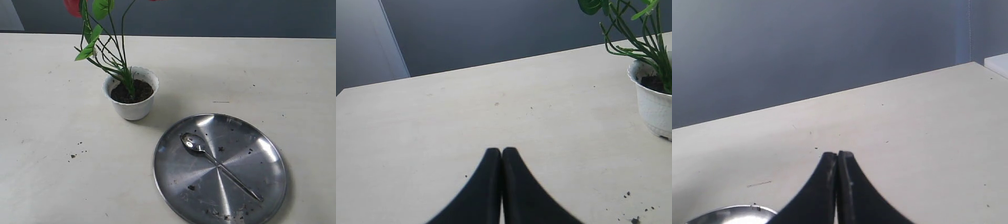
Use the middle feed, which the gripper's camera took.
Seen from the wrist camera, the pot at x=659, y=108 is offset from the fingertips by 21.0 cm right.
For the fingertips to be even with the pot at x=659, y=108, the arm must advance 23.7 cm.
